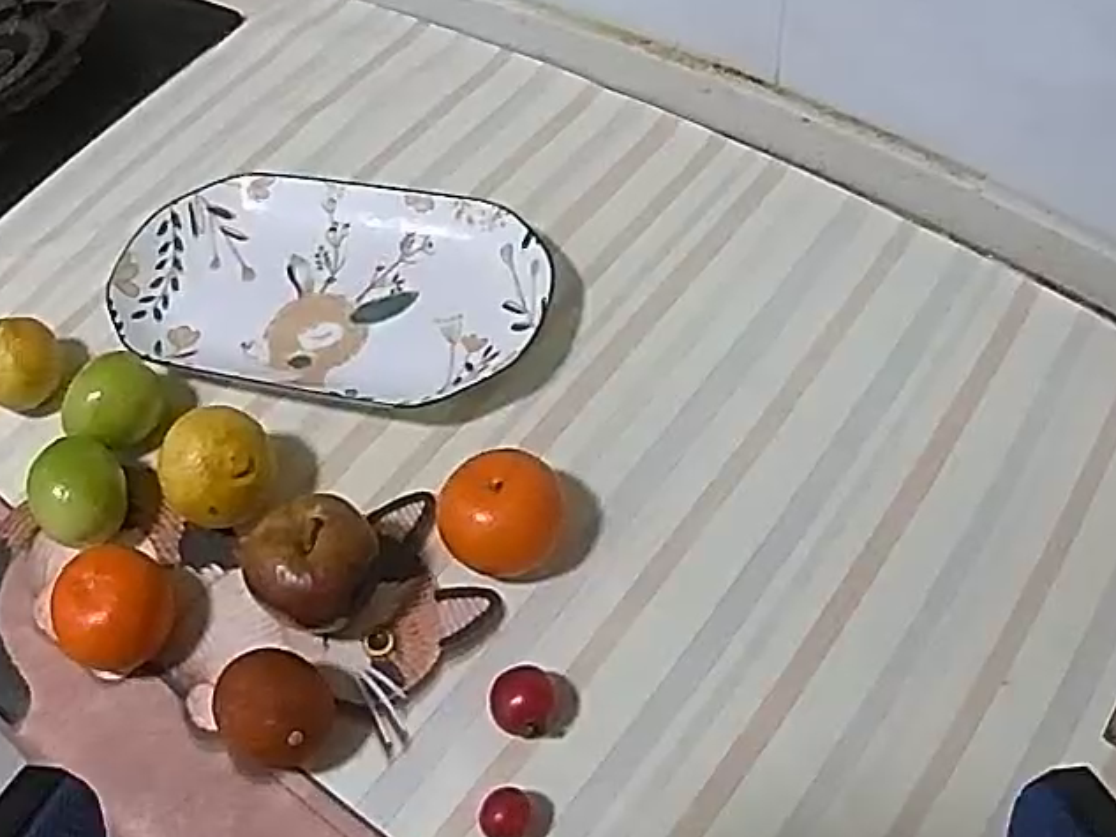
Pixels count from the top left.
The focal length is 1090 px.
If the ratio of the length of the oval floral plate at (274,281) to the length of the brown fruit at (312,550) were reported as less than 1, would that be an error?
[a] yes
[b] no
a

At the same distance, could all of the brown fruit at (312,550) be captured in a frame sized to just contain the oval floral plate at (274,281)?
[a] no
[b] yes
b

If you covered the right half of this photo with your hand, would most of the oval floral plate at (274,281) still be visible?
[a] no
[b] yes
b

